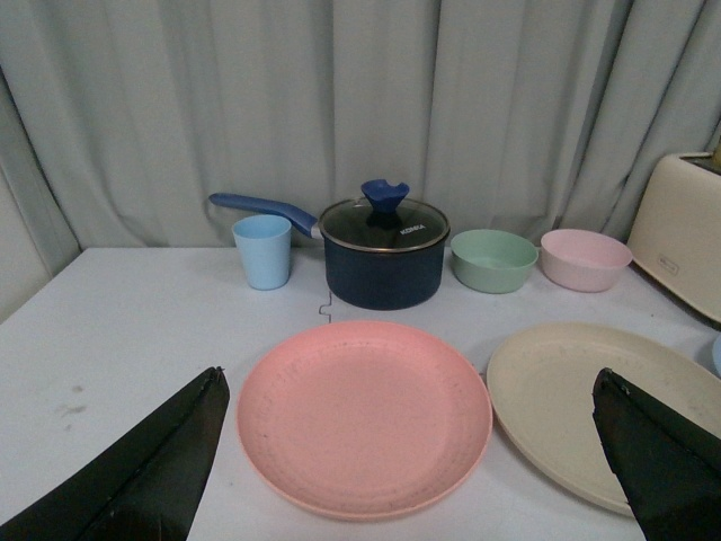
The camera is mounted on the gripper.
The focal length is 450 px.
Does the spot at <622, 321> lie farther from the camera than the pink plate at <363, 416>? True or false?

True

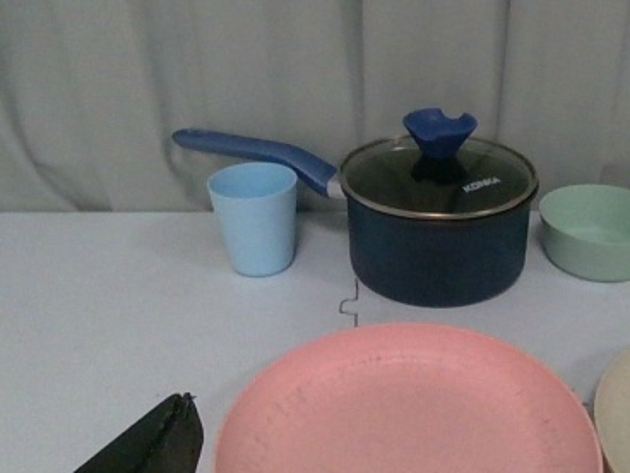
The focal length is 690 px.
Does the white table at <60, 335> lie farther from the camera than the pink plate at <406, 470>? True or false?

True

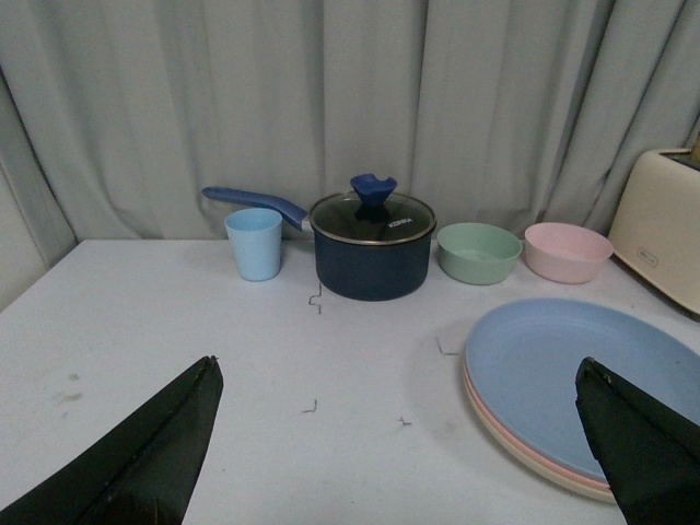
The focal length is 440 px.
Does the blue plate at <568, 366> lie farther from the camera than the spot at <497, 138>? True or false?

False

